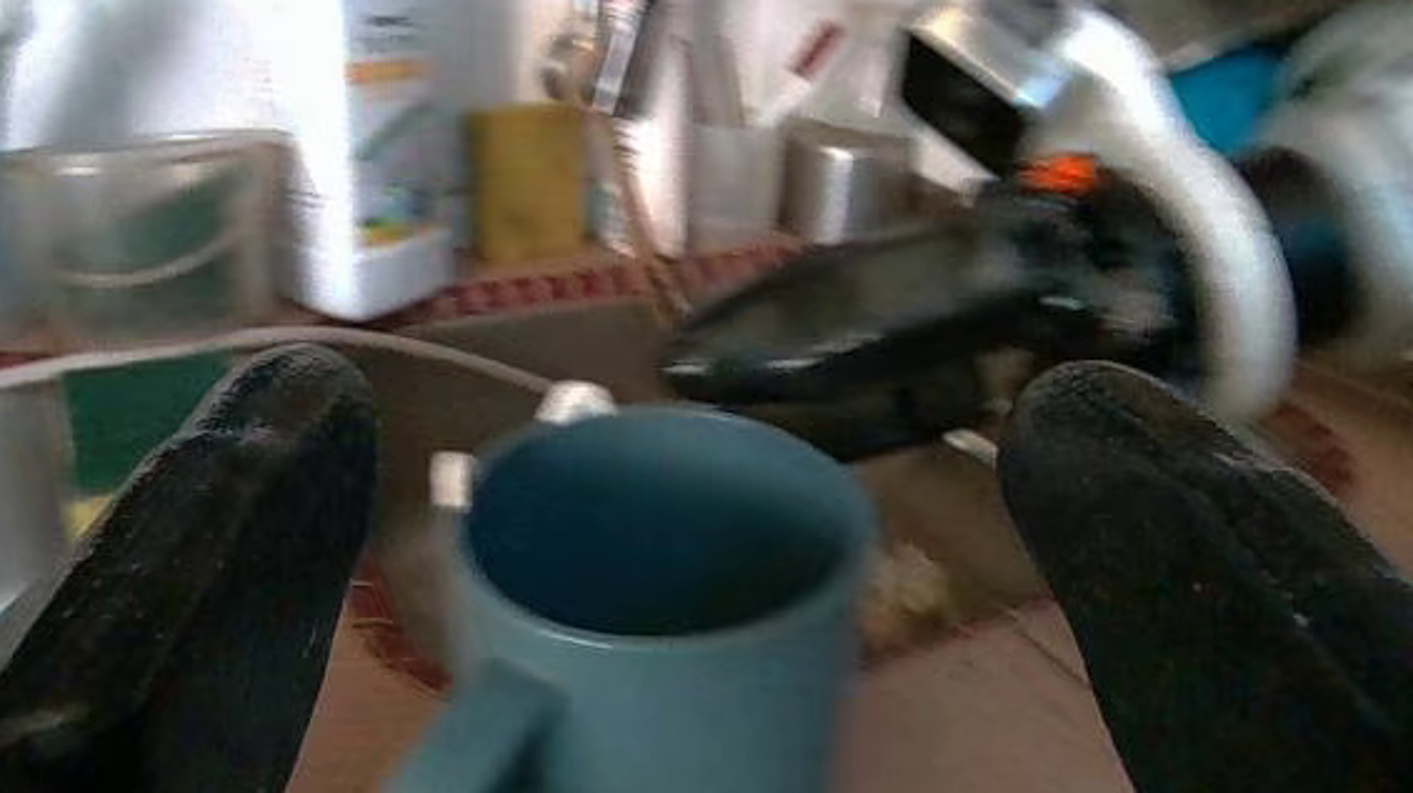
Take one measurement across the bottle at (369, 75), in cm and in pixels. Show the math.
Physical size ~ 7.5 cm
Edges: (273, 79), (433, 73)
Size in pixels = sqrt((433 - 273)**2 + (79 - 73)**2) = 160 px
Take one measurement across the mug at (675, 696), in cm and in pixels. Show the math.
Physical size ~ 7.1 cm
Edges: (456, 649), (830, 730)
Size in pixels = sqrt((830 - 456)**2 + (730 - 649)**2) = 383 px
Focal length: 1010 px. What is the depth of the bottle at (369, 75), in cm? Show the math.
Depth = focal length * physical size / size in pixels = 1010 * 7.5 / 160 = 47.3 cm
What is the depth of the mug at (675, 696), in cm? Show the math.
Depth = focal length * physical size / size in pixels = 1010 * 7.1 / 383 = 18.7 cm
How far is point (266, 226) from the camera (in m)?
0.48
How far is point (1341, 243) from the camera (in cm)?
19.5
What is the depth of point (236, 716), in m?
0.07
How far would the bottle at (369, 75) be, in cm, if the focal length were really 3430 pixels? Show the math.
Depth = focal length * physical size / size in pixels = 3430 * 7.5 / 160 = 160.8 cm
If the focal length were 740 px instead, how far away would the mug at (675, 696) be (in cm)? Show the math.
Depth = focal length * physical size / size in pixels = 740 * 7.1 / 383 = 13.7 cm
